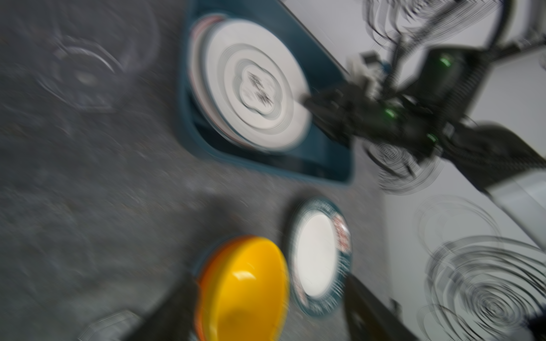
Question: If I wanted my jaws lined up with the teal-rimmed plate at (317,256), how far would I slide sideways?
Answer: right by 99 millimeters

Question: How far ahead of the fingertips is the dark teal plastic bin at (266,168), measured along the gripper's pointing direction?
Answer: approximately 148 millimeters

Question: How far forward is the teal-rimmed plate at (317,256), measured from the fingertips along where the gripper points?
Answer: approximately 212 millimeters

